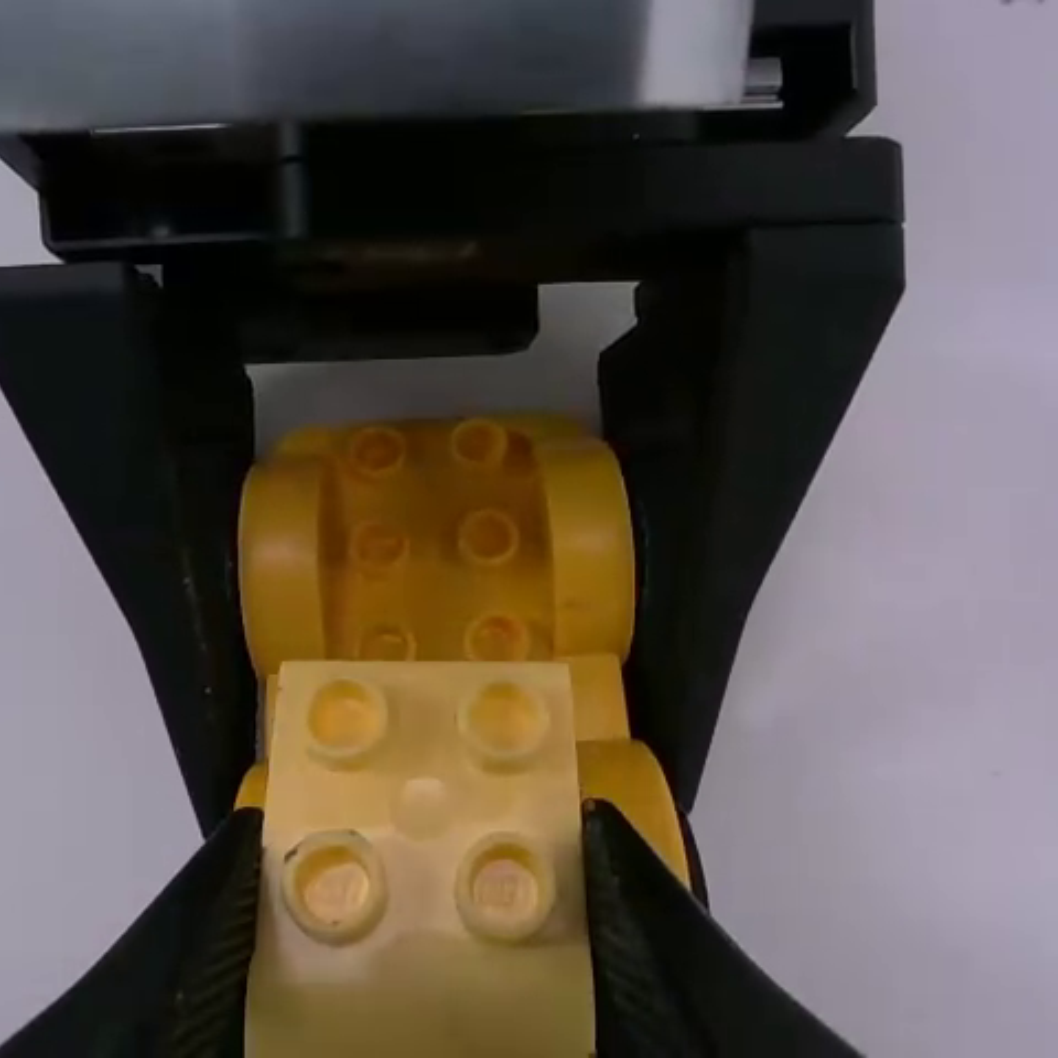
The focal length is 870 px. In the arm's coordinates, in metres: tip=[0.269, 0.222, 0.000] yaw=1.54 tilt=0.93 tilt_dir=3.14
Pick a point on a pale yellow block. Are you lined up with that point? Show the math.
Pale yellow block: pixel (422, 970)
Where the gripper would land, going straight down: (418, 856)
Gap right in the image ≈ 0.000 m
Gap up in the image ≈ -0.011 m
Image right, in the arm's axes = (cos(yaw), sin(yaw)) = (cos(1.54), sin(1.54)) = (0.031, 1.000)
Image up, in the arm's axes = (-sin(yaw), cos(yaw)) = (-1.000, 0.031)
Move = gap right × image right + gap up × image up = 0.000 × (0.031, 1.000) + (-0.011) × (-1.000, 0.031) = (0.011, 0.000) m
Target = tip + move = (0.269, 0.222) + (0.011, 0.000) = (0.280, 0.222) m
Distance to move = √(0.011² + 0.000²) = 0.011 m
Lined up (within 0.02 m)? 0.011 < 0.02, so yes
